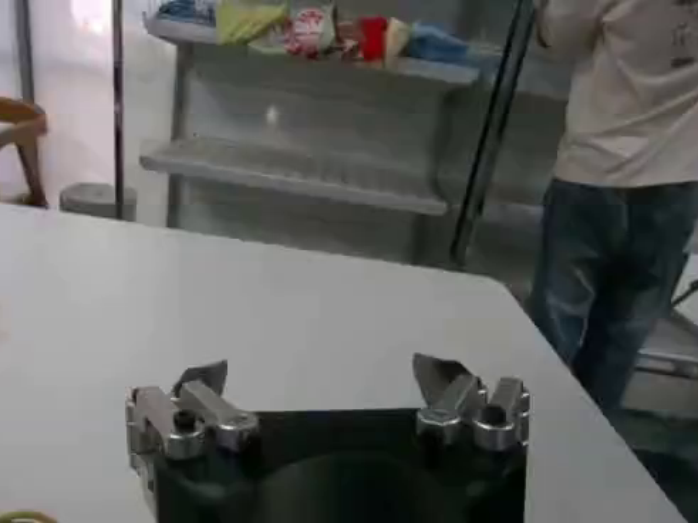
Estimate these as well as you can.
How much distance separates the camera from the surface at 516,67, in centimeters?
It's about 115.2 cm away.
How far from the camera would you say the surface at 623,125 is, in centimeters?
It's roughly 102.5 cm from the lens.
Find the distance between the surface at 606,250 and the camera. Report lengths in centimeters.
Around 113.8 cm.
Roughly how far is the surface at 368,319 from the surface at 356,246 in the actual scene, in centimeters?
That's roughly 123.5 cm.
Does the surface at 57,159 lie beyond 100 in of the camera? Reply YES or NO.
NO.
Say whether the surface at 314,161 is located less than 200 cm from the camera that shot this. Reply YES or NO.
YES.
